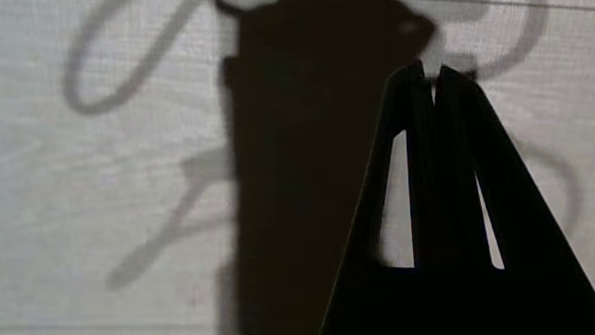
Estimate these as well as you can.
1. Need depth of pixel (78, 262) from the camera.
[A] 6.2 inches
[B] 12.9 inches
[B] 12.9 inches
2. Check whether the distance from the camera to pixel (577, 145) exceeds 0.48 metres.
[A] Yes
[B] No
[B] No
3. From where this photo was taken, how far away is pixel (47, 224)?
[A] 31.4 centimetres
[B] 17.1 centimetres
[A] 31.4 centimetres
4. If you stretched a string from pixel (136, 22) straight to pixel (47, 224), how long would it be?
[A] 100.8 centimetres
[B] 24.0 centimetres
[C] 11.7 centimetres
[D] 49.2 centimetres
[C] 11.7 centimetres
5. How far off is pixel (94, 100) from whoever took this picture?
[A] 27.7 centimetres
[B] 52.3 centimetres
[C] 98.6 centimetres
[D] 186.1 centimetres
[A] 27.7 centimetres
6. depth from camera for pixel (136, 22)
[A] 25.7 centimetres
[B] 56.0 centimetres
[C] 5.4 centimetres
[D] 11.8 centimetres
[A] 25.7 centimetres
